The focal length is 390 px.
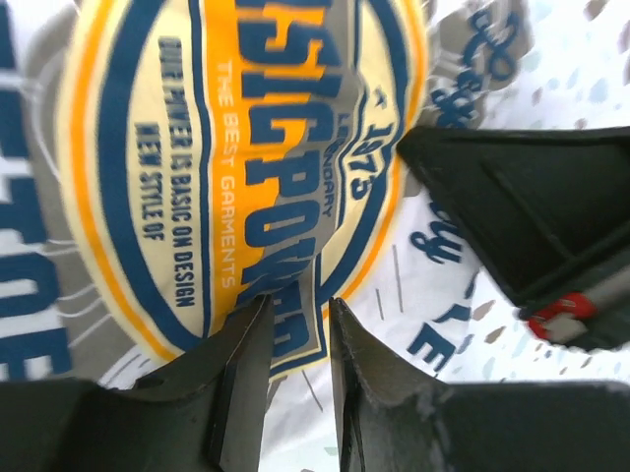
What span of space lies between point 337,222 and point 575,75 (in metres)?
0.177

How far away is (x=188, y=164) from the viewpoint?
0.123 meters

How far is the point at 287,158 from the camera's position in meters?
0.138

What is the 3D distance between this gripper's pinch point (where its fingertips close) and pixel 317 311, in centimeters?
3.0

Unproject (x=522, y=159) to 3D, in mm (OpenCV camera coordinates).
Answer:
(74, -29, 140)

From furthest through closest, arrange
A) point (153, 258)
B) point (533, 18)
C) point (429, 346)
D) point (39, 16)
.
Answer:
point (429, 346) > point (533, 18) > point (153, 258) > point (39, 16)

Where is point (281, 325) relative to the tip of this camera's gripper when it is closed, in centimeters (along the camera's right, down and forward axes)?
(-0.9, 1.3, 1.8)

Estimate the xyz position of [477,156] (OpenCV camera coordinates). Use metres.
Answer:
(0.061, -0.032, 0.149)

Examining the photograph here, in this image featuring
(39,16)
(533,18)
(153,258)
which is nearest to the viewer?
(39,16)

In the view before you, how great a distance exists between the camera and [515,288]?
13.5 centimetres

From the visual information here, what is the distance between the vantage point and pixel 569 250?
13.1 cm

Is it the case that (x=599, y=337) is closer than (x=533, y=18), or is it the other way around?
(x=599, y=337)

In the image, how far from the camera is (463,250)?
0.215 m

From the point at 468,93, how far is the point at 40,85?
174 millimetres

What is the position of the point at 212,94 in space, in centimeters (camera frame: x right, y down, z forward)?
(-3.4, -4.5, 11.9)

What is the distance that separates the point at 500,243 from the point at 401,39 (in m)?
0.088

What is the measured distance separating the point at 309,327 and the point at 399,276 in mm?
56

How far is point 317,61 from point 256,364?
0.329 ft

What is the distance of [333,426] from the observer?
0.728 ft

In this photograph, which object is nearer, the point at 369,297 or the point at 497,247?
the point at 497,247

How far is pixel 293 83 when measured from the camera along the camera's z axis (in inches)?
5.11

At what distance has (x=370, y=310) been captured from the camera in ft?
0.653

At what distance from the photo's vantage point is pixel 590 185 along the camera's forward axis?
127 mm

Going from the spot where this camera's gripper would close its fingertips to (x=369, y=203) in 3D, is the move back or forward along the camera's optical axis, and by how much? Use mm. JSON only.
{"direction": "forward", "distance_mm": 22}

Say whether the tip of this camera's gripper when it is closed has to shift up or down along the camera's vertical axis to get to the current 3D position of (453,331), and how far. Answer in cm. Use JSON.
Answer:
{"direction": "down", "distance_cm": 3.4}

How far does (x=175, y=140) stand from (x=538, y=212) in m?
0.126

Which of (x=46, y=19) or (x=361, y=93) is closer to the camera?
(x=46, y=19)
